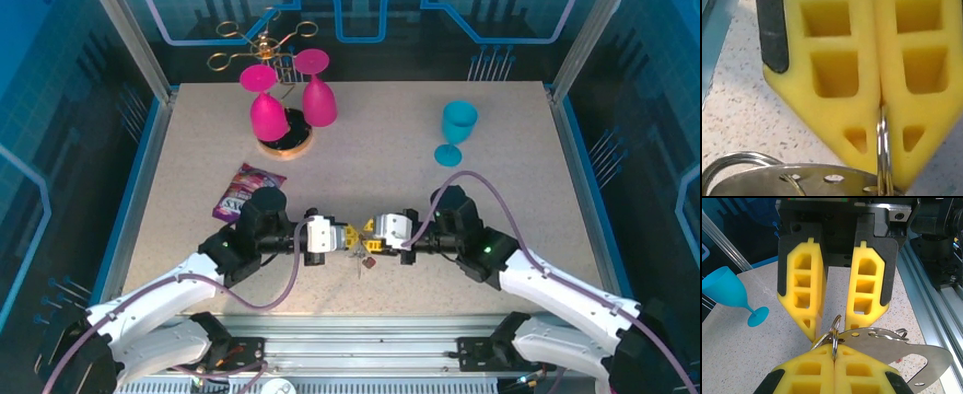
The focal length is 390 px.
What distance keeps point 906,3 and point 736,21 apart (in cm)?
35.1

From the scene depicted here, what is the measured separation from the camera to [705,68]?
0.381 m

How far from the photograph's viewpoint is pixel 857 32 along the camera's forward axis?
0.086 m

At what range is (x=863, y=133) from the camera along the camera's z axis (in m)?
0.087

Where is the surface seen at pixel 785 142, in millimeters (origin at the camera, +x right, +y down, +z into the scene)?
(-38, 37, 336)

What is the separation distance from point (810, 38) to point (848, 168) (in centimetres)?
3.1

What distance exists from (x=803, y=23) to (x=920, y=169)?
0.137 feet

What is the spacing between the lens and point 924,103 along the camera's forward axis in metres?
0.085

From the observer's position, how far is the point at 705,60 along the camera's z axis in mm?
387

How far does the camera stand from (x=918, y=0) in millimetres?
84

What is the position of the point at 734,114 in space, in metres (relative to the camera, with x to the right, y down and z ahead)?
(-0.080, 0.013, 0.344)

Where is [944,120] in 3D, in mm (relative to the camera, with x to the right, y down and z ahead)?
(25, 5, 84)

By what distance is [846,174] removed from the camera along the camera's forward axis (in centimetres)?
9.2

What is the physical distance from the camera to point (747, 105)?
351mm

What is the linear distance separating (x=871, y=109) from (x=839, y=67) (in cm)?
1.2

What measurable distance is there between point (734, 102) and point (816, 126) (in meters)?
0.275

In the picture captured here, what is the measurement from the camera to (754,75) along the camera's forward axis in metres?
0.374
